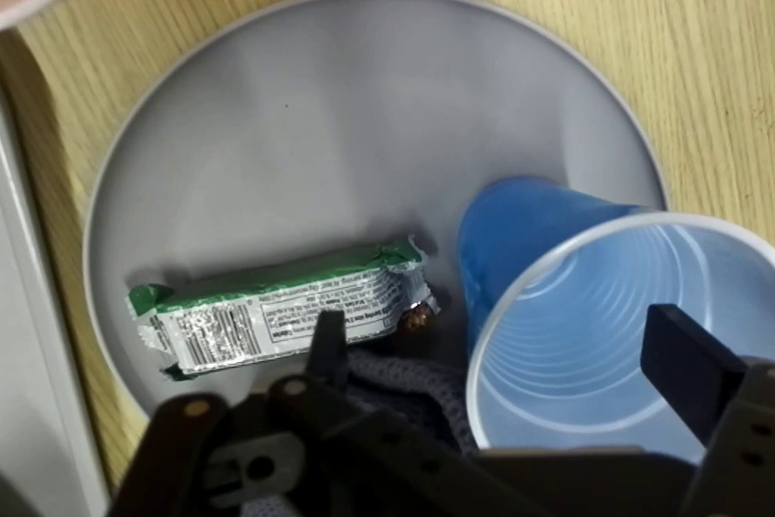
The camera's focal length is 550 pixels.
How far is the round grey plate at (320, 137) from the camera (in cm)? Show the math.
True size ≈ 23.8 cm
Edge pixels: (86, 230), (645, 141)
Size in the image = sqrt((645 - 86)^2 + (230 - 141)^2) = 566 px
Distance from the camera = focal length * true size / size in the image = 550 * 23.8 / 566 = 23.1 cm
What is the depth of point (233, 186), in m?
0.24
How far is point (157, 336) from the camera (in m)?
0.25
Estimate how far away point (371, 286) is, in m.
0.24
